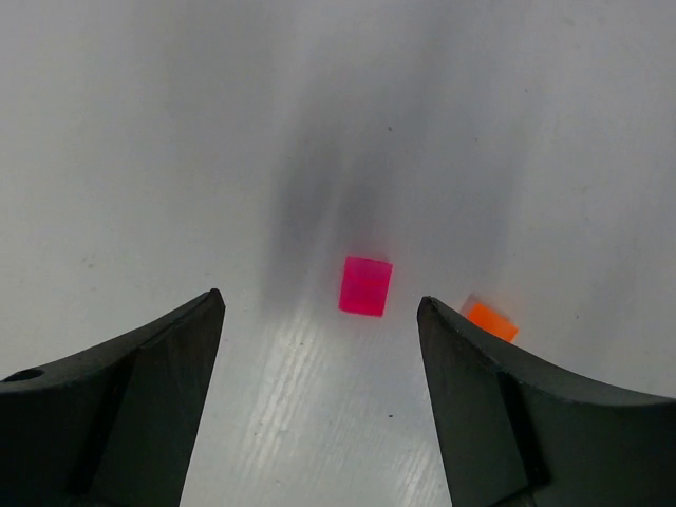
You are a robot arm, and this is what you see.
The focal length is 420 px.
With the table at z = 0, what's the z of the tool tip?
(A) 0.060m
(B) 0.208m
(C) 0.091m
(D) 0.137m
(C)
